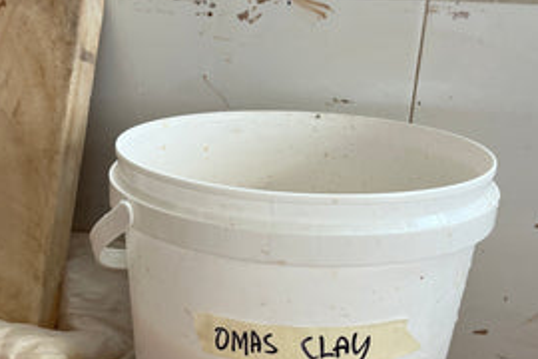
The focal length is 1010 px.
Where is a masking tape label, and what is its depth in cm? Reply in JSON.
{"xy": [303, 344], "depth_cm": 59.2}
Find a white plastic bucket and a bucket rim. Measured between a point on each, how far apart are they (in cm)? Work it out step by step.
White plastic bucket: pixel (291, 296), depth ≈ 58.3 cm
Bucket rim: pixel (305, 194), depth ≈ 55.9 cm
Gap in the image plane ≈ 5.6 cm
Depth gap = 58.3 - 55.9 = 2.4 cm
Total distance = sqrt(gap in the image plane^2 + depth gap^2) = sqrt(5.6^2 + 2.4^2) = 6.1 cm
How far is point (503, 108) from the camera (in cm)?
73.8
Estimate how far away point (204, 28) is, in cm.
79.9
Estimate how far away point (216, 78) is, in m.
0.809
